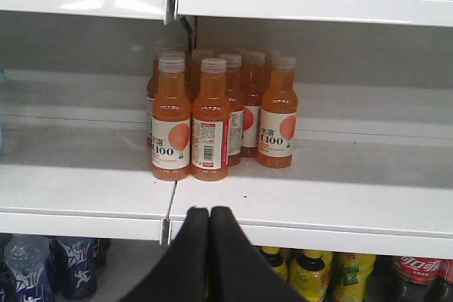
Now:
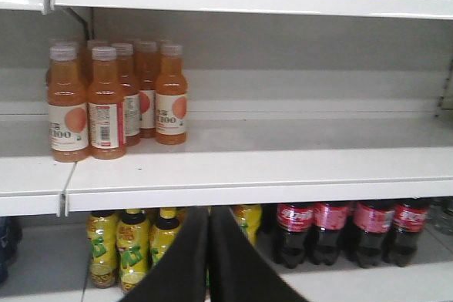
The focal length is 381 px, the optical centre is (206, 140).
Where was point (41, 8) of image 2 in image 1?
[163, 17]
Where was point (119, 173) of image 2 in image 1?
[220, 199]
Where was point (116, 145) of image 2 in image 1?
[219, 166]
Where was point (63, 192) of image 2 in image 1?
[166, 218]
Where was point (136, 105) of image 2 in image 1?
[240, 121]
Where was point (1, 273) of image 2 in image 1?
[91, 285]
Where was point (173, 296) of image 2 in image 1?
on the gripper
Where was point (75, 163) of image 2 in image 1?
[175, 183]
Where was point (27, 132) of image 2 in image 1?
[125, 143]
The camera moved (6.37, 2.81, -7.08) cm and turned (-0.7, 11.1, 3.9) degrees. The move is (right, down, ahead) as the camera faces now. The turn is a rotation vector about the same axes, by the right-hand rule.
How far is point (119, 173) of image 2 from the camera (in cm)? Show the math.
Same point in image 1: (220, 199)
Lens distortion: small
With the camera's turn undone = (220, 199) rotated by (0.7, -11.1, -3.9) degrees = (150, 196)
Parallax in x = 150 - 119 = 31 px
Pixels from centre = 150 - 206 = -56 px
Depth = (focal length * move right - pixels from centre * move ahead) / parallax = (381 * 6.37 - (-56) * (-7.08)) / 31 = (2426.97 - 396.48) / 31 = 2030.49 / 31 = 65.5 cm
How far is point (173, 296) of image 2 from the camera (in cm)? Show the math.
Same point in image 1: it moves with the camera, so can't triangulate
Depth by eye ≈ 7.0 cm
